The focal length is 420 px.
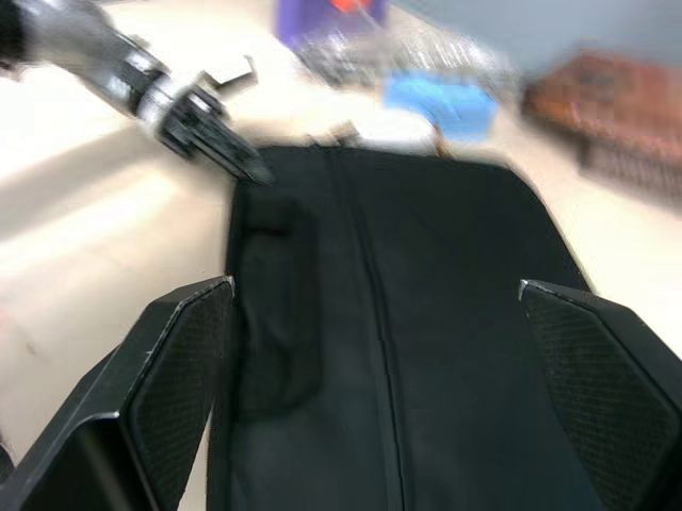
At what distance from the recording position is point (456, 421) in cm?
22.5

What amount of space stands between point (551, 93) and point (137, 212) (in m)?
0.48

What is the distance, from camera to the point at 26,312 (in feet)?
0.89

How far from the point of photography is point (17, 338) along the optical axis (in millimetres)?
260

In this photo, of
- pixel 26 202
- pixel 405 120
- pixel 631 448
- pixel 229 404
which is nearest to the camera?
pixel 631 448

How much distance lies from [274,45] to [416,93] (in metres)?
0.24

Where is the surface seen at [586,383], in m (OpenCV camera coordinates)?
(0.045, 0.024, 0.077)

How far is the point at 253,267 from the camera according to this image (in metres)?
0.28

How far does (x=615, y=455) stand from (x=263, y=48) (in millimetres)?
629

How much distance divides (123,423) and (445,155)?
1.405 feet

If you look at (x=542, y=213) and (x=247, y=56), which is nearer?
(x=542, y=213)

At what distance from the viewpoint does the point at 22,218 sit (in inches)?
12.80

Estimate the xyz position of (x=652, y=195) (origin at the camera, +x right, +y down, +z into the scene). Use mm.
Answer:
(350, -66, 465)

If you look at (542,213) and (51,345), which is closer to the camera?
(51,345)

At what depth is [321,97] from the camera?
51.6 centimetres

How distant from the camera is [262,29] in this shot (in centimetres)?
62.8

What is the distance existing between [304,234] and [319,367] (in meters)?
0.10

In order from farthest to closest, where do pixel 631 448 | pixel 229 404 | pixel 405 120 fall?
pixel 405 120
pixel 229 404
pixel 631 448

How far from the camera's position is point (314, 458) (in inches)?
8.16

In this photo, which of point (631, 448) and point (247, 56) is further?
point (247, 56)

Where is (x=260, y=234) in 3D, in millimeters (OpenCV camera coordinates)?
(-59, -14, 300)

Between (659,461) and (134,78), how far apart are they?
15.22 inches

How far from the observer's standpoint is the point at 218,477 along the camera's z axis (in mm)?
199
